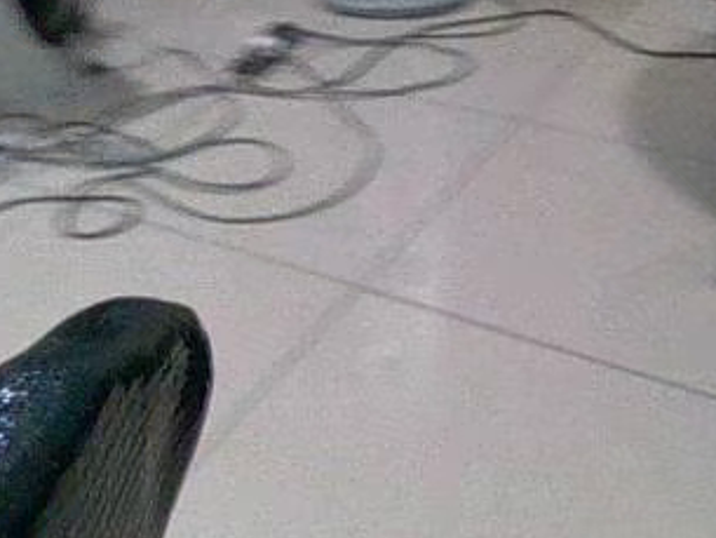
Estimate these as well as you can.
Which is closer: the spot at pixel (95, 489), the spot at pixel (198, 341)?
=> The closer one is the spot at pixel (95, 489).
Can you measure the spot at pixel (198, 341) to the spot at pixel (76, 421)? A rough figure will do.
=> 1 inch or so.
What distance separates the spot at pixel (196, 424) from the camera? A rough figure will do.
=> 4 inches, roughly.
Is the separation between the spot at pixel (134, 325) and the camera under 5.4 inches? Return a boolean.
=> true
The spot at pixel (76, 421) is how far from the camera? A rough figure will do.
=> Maybe 3 inches.
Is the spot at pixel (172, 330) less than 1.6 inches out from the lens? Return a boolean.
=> false
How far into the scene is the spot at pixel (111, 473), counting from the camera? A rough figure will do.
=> It's about 3 inches away.
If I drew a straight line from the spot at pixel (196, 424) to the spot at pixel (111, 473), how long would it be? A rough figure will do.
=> Roughly 1 inch.
